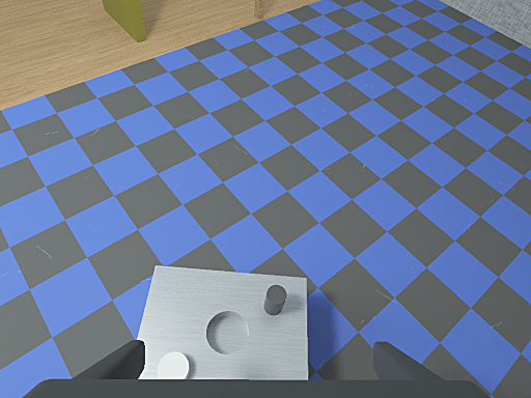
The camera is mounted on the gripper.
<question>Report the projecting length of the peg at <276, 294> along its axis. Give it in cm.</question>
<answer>2.4 cm</answer>
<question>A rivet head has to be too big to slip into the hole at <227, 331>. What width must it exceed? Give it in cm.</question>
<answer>2.9 cm</answer>
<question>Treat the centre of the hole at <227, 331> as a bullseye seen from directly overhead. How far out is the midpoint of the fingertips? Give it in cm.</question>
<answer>3.8 cm</answer>
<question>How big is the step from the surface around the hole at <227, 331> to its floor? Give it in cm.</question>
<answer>1.1 cm</answer>
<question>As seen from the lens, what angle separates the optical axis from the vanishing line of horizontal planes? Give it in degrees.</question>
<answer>54 degrees</answer>
